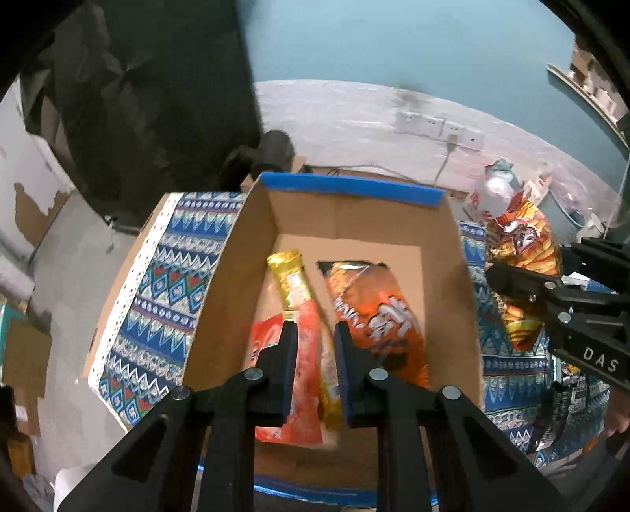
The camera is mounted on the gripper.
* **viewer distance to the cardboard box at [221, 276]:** 211 mm
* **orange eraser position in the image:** Orange eraser not visible
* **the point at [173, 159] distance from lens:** 462 mm
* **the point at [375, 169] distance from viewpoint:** 904 mm
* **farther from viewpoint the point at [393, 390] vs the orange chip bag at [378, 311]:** The orange chip bag at [378, 311]
